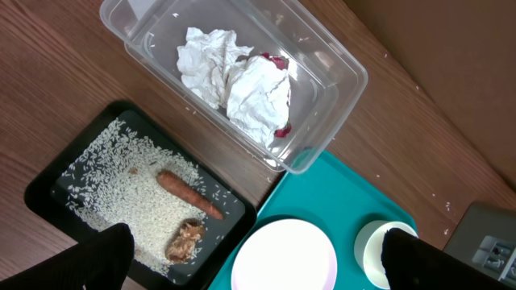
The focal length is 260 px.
Query: left or right of the jaws: the black tray at <47, 192>
Result: left
Query: How far off are the gripper fingertips from the carrot stick at <171, 182>?
Result: around 316 mm
Query: If you want to line up with the bare teal tray at <326, 196>, is it a left or a right move?
Result: right
